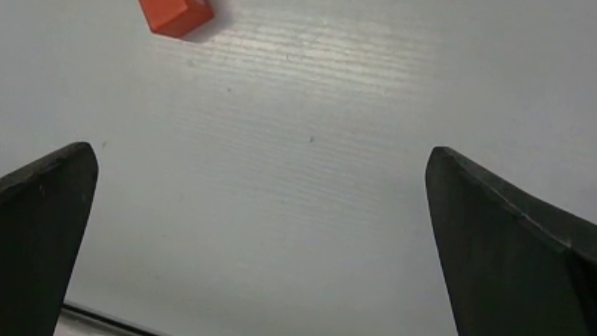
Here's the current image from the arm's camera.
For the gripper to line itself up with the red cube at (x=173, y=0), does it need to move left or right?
left
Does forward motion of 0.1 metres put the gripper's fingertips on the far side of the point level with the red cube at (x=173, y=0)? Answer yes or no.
no
